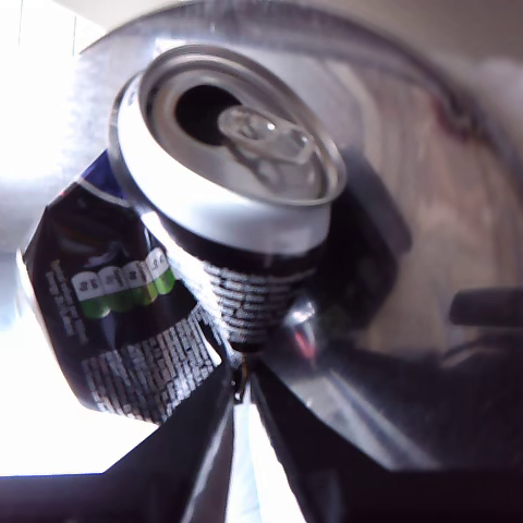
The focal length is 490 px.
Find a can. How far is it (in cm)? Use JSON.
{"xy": [230, 169], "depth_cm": 10.3}
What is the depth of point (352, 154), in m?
0.154
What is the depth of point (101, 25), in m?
0.318
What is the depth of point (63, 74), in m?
0.224
